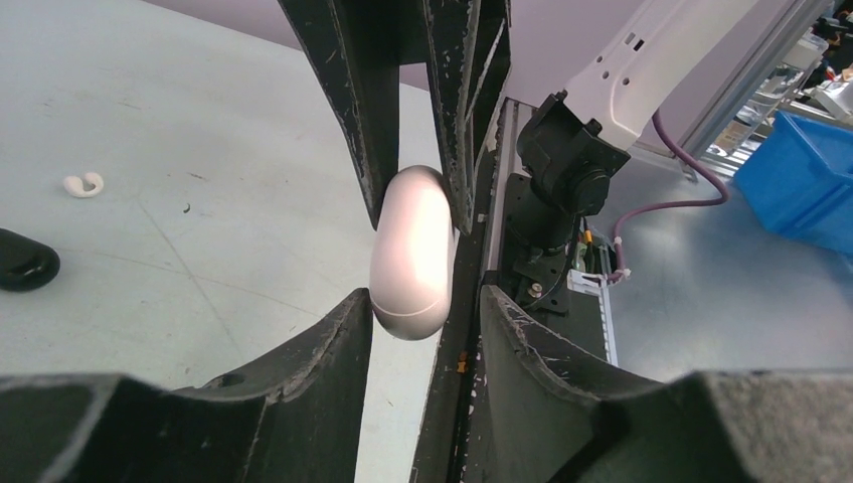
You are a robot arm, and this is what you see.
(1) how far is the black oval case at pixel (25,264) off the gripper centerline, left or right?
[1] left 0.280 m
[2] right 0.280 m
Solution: 1
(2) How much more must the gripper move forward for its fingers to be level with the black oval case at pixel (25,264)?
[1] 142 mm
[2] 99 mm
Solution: 2
